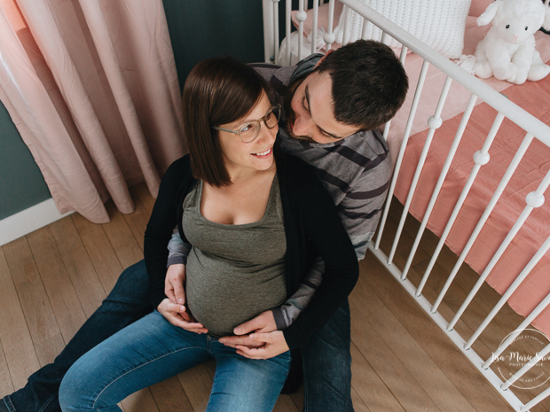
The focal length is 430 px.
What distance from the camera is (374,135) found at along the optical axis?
1.12m

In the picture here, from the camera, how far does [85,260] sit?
1731 mm

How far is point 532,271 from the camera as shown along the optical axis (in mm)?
1024

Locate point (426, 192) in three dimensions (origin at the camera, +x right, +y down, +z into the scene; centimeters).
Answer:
(43, -4, 121)

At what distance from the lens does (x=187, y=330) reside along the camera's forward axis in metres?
1.17

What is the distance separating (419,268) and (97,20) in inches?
55.0

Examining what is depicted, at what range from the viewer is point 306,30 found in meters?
1.54

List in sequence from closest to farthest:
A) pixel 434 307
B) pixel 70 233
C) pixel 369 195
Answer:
pixel 369 195 → pixel 434 307 → pixel 70 233

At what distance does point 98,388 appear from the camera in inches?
42.6

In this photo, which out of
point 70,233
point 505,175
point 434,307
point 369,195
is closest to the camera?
point 505,175

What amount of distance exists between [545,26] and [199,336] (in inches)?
55.9

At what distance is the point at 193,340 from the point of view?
1166 millimetres

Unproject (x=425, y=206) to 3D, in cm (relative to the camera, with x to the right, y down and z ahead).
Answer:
(44, 0, 124)

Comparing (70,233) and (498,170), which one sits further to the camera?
(70,233)

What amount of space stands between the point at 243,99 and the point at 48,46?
77 cm

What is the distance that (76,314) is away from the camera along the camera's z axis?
1.58m

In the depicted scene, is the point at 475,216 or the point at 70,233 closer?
the point at 475,216

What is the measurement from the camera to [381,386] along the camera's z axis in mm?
1381

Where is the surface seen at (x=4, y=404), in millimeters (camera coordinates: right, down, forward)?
(-766, 563, 1209)

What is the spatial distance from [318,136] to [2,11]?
0.97 meters

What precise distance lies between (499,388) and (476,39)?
1175mm

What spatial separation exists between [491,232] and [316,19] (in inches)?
30.6

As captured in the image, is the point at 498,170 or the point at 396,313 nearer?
the point at 498,170
